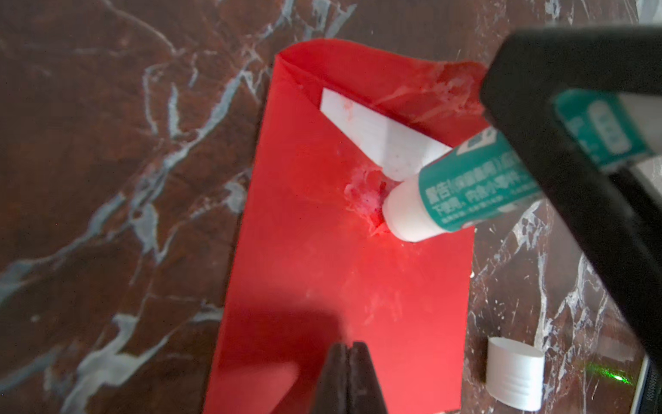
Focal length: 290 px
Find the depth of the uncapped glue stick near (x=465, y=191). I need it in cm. 7.9 cm
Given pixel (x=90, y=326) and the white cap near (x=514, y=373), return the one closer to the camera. Pixel (x=90, y=326)
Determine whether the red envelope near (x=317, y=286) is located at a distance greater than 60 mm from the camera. Yes
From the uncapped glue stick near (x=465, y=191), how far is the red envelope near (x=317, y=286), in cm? 5.4 cm
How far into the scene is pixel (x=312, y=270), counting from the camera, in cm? 9.6 cm
